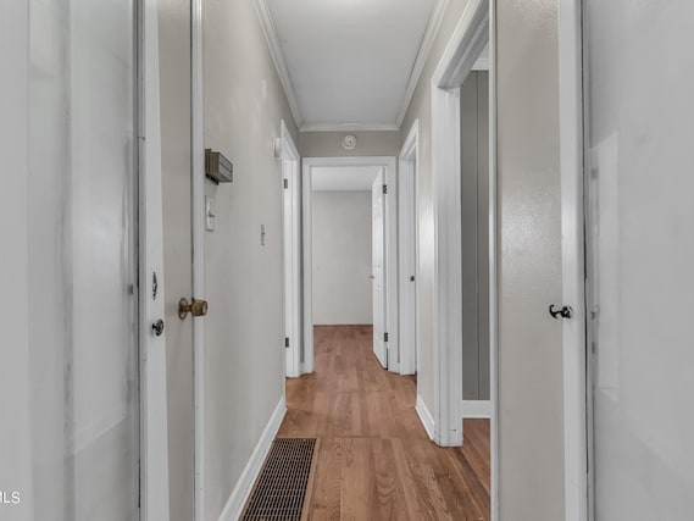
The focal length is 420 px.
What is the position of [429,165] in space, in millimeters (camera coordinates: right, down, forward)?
(533, -613, 2720)

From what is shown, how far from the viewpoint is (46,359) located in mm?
689

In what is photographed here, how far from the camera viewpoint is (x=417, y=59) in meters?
2.87

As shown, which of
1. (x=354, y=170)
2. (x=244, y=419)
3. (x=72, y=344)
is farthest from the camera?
(x=354, y=170)

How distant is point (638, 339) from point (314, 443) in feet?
6.74

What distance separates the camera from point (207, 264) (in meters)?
1.47

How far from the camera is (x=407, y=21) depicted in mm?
2462

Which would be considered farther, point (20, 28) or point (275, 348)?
point (275, 348)

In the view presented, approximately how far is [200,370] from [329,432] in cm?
150

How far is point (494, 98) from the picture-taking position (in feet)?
4.92

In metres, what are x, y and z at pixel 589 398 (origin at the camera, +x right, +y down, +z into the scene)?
(0.53, 0.30, 0.93)

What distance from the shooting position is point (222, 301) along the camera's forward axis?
1.66m

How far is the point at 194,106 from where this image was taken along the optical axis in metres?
1.36

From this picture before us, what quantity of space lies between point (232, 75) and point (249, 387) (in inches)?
56.9

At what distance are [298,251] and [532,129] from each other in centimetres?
294

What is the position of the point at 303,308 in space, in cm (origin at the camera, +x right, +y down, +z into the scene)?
(-42, 46, 405)

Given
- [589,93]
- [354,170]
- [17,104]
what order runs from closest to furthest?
[17,104] < [589,93] < [354,170]

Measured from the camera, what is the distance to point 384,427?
2723 mm

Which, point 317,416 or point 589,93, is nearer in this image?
point 589,93

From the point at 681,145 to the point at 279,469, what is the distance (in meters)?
2.14

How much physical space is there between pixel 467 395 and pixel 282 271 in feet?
5.24

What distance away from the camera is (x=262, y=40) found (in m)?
2.44

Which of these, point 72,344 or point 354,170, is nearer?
point 72,344
